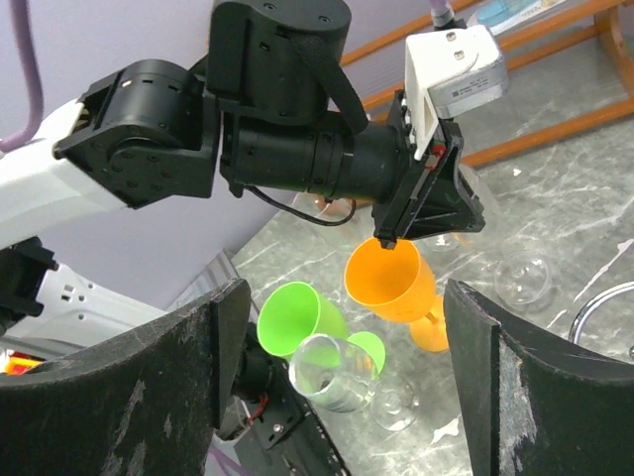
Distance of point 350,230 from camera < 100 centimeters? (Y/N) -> Y
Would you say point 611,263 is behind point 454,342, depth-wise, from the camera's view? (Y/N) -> Y
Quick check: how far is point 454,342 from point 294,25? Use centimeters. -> 16.2 centimeters
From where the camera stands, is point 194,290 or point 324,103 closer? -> point 324,103
